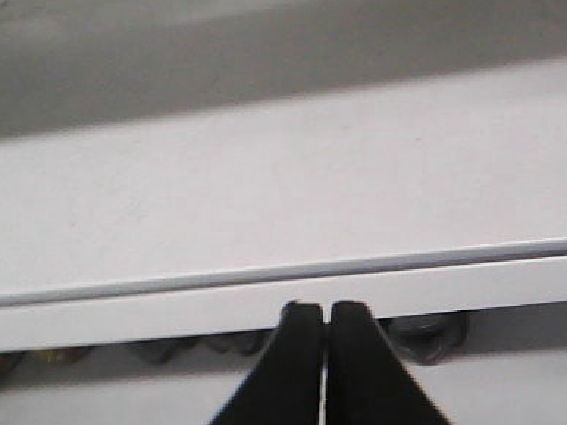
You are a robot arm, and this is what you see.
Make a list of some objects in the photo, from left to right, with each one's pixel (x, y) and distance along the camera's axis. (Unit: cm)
1. clear plastic bottle: [153, 352]; 71.8 cm
2. clear plastic bottle: [428, 338]; 61.7 cm

